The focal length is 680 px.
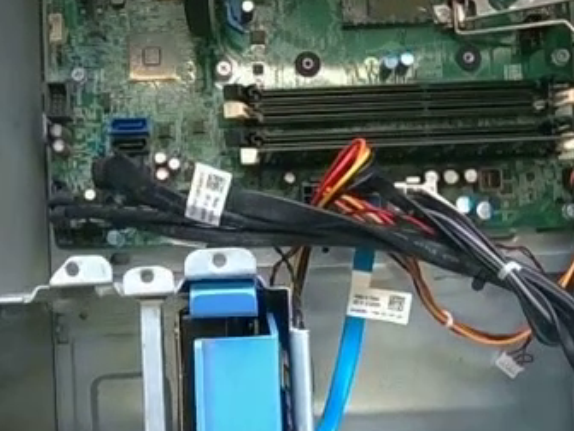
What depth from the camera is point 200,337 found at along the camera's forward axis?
0.167 meters

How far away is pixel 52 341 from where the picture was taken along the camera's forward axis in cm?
30.6

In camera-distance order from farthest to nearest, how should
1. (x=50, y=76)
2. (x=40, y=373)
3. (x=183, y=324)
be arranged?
(x=50, y=76), (x=40, y=373), (x=183, y=324)

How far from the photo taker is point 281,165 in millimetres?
307

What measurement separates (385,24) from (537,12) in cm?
6.7

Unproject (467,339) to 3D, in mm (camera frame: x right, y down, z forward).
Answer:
(86, 60, 329)

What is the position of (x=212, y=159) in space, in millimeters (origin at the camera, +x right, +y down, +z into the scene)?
(-34, -25, 309)

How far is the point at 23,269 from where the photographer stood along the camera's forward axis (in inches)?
10.08

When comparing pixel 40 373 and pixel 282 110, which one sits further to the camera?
pixel 282 110

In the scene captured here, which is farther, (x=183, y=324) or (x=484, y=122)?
(x=484, y=122)

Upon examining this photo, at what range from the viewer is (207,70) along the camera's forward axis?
1.029 ft

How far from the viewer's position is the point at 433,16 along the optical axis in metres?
0.324

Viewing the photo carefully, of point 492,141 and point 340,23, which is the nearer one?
point 492,141

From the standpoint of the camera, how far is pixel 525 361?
0.324 m

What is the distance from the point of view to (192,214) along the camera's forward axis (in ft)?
0.791

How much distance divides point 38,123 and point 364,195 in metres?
0.146

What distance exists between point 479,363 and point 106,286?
8.60 inches

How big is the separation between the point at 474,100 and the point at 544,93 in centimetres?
3.1

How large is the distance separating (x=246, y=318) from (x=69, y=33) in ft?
0.652

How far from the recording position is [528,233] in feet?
1.075

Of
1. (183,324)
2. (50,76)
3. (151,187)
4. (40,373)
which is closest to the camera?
(183,324)

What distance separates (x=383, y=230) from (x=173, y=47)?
0.136 metres

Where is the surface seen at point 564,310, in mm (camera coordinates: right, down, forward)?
(99, 34, 248)
